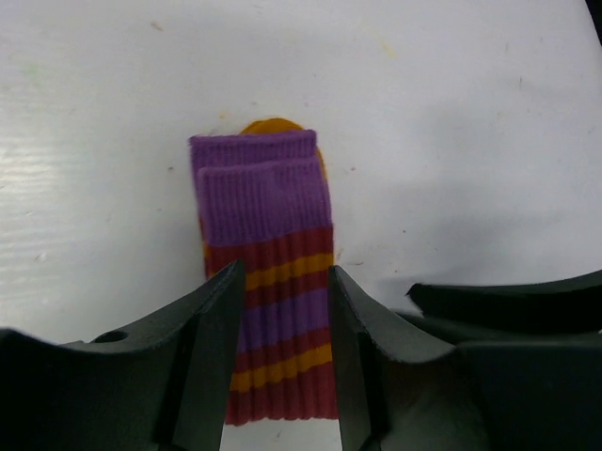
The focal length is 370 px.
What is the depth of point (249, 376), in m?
0.195
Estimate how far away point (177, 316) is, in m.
0.089
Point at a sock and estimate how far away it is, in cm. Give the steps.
Pixel: (264, 202)
Endpoints: (255, 136), (290, 419)
Apparent size = √((290 − 255)² + (419 − 136)²) = 285 px
Real size ≈ 16.1 cm
Depth = focal length × real size / apparent size = 370 × 16.1 / 285 = 20.9 cm
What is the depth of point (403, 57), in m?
0.280
